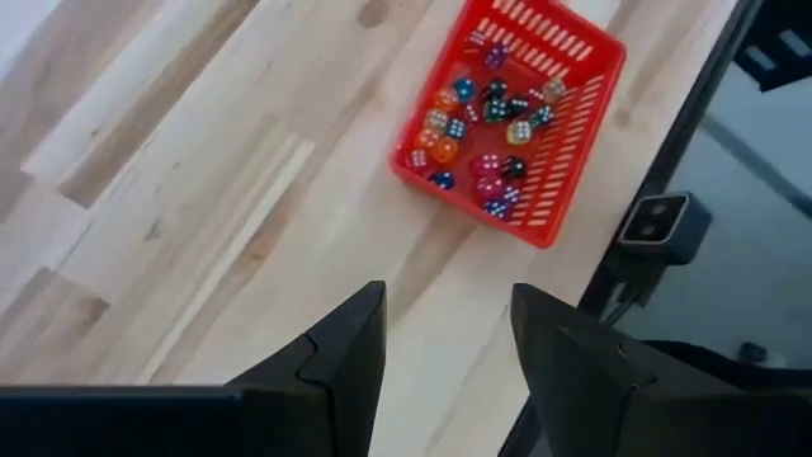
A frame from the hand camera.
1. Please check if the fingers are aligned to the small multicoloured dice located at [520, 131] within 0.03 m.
no
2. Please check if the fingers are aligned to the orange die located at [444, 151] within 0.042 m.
yes
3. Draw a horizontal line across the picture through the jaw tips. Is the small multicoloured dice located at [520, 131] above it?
Yes.
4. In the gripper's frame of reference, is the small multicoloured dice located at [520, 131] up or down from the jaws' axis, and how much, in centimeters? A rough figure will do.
Move 2 cm up.
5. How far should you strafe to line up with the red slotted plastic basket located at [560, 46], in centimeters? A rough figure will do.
Roughly 10 cm to the right.
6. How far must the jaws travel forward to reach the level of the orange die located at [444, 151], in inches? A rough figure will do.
8 in more.
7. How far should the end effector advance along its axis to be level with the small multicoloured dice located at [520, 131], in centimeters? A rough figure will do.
Approximately 21 cm.
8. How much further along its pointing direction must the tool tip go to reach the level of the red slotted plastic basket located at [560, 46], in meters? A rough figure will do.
Something like 0.22 m.
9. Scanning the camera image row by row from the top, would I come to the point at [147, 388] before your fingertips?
No.
